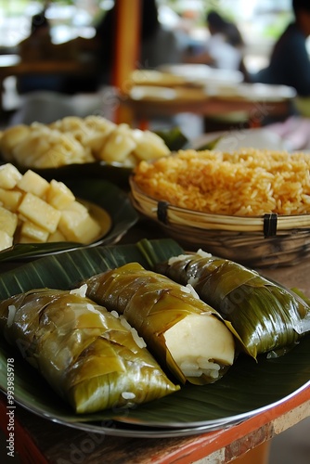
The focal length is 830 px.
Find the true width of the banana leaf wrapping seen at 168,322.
~2.1 inches
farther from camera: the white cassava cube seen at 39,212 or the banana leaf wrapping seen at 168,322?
The white cassava cube
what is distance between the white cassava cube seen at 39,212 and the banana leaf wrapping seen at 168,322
~7.7 inches
